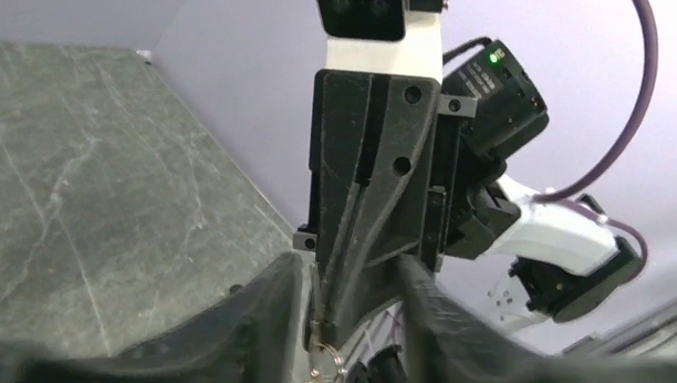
Taking the point at (112, 273) as the reference, how far behind it is the point at (660, 171) in depth, in cm? Just the number.
13

In this picture, how far from the camera is the point at (280, 168), in cm? Just the number.
98

Please compare the point at (76, 9) and the point at (196, 4) and say which is nearer to the camera.
point at (76, 9)

Can you tell if the point at (167, 2) is more than 120cm away from the camera? (yes/no)
No

what depth is the point at (590, 339) at
Use cm. Just the number.
83

